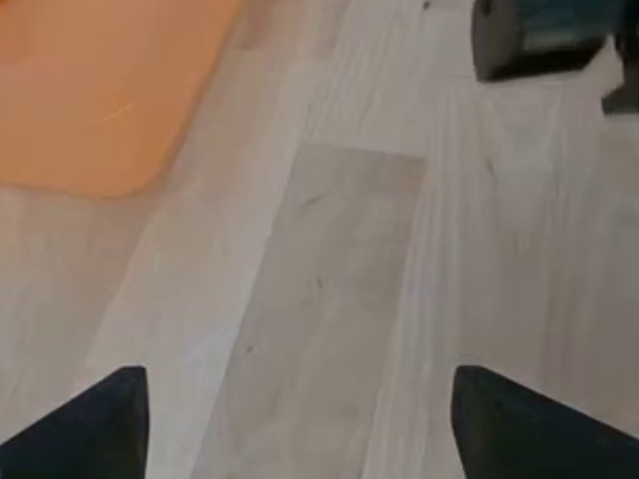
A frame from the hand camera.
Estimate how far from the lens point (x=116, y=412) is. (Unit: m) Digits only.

0.084

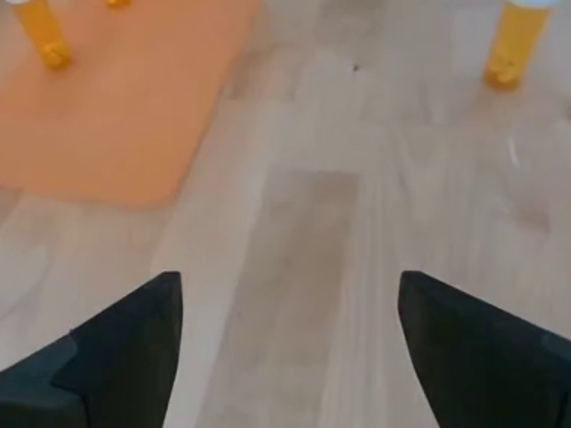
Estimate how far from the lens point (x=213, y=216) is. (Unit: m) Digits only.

0.255

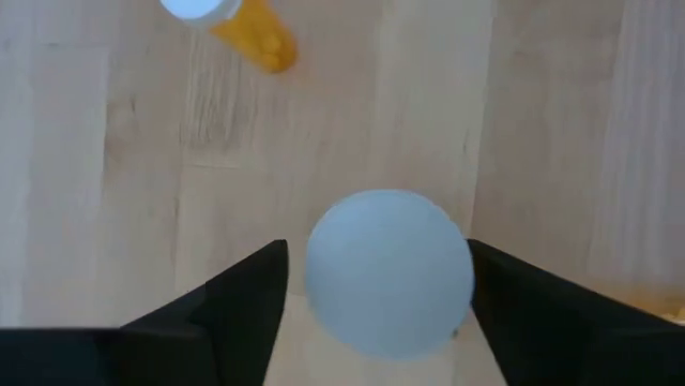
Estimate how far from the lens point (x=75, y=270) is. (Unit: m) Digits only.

0.185

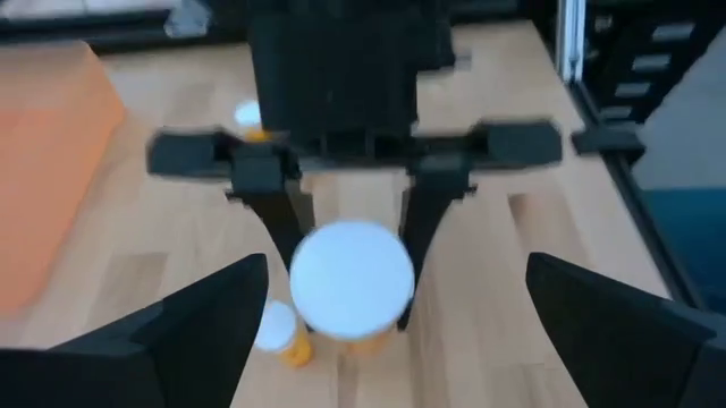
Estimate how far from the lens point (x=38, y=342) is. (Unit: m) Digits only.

0.263

